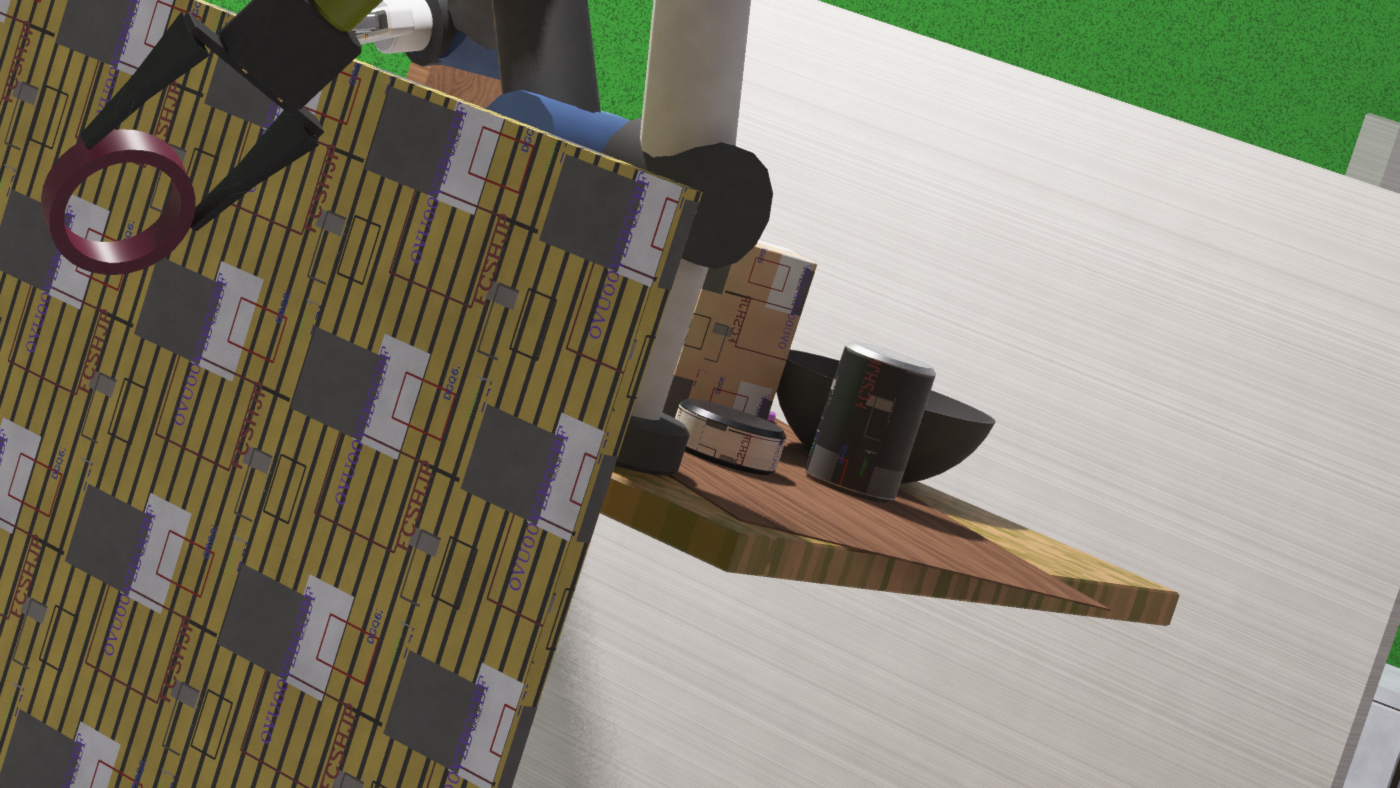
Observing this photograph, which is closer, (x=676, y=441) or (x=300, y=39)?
(x=300, y=39)

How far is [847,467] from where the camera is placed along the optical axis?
10.008 feet

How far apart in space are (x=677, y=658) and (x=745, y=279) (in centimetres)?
76.3

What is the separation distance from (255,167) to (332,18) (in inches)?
4.85

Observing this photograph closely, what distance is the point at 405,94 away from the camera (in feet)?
8.823

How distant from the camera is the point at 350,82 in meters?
2.724

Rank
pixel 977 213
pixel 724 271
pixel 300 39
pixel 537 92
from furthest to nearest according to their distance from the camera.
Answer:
pixel 977 213 → pixel 537 92 → pixel 724 271 → pixel 300 39

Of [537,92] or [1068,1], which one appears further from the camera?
[1068,1]

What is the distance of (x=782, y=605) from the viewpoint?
12.329 feet

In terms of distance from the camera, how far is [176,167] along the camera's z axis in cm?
253.8

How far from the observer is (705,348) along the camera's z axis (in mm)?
3155

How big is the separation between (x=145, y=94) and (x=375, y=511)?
33.9 cm

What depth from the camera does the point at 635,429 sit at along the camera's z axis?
280.3 cm

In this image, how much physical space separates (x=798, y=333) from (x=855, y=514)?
0.838 metres

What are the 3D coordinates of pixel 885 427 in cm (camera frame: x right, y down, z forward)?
(14.2, 2.6, 304.7)

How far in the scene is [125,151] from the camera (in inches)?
99.12

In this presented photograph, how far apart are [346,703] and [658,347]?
0.355m

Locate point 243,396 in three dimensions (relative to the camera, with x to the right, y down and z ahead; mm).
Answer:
(-316, 2, 2756)

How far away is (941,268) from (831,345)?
0.463 ft

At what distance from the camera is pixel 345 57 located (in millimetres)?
2526

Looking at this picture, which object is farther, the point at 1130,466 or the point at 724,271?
the point at 1130,466

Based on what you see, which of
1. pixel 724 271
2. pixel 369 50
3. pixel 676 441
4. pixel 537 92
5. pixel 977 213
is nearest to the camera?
pixel 676 441

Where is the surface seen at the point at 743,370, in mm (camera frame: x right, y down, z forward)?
(35, -19, 3172)
